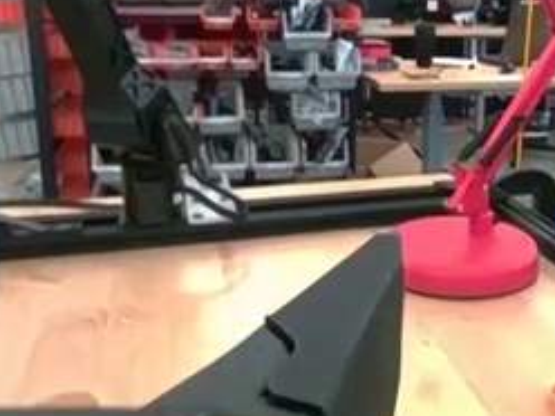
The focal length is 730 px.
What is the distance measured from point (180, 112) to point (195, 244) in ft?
0.432

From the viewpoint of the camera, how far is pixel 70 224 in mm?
780

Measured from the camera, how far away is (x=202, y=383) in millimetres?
67

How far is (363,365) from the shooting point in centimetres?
7.5

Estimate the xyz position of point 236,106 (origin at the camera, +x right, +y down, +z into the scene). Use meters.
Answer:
(-0.122, -0.322, 2.322)

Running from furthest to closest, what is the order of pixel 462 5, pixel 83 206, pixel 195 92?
pixel 462 5, pixel 195 92, pixel 83 206

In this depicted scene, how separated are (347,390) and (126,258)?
26.77 inches

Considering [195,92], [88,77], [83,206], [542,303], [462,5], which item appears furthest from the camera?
[462,5]

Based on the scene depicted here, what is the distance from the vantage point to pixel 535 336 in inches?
20.74

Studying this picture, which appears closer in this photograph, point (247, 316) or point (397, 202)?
point (247, 316)

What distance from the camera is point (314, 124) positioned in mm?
2302

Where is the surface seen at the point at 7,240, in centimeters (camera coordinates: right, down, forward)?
(-24.6, 2.8, 74.0)

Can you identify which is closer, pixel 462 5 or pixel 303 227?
pixel 303 227

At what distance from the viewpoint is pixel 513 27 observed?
2.535 m

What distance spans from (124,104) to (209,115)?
1.674 metres

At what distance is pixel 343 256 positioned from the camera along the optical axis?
70.5 centimetres

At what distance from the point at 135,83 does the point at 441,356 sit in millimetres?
376

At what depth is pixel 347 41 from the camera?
89.43 inches

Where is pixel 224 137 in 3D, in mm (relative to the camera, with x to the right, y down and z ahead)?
(-158, -228, 2377)

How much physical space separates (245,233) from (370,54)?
1.827 metres

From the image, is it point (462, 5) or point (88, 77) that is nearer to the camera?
point (88, 77)

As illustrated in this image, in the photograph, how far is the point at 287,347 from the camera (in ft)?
0.235

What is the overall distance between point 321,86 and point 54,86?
0.970 metres
